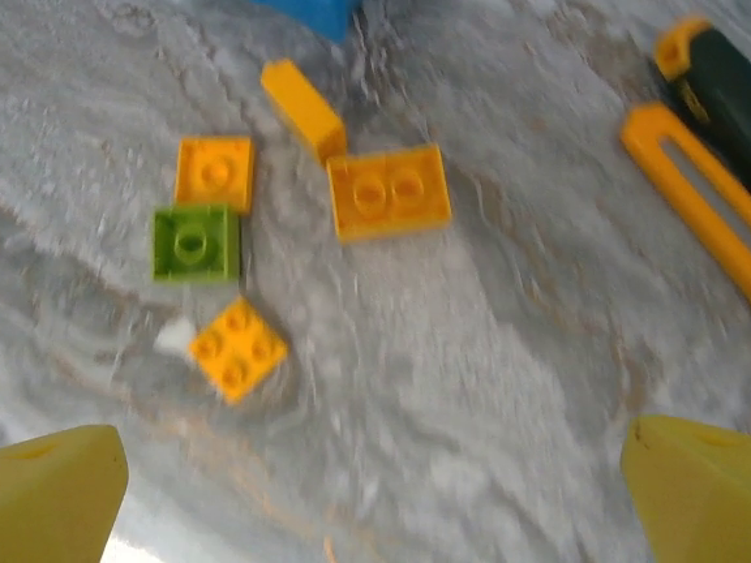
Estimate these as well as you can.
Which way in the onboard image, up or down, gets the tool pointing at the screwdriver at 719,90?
Up

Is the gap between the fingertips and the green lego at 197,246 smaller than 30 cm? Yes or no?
Yes

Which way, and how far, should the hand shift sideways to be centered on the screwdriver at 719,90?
Right by 15 cm

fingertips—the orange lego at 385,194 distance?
13 cm

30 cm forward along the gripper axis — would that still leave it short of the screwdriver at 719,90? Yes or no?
No

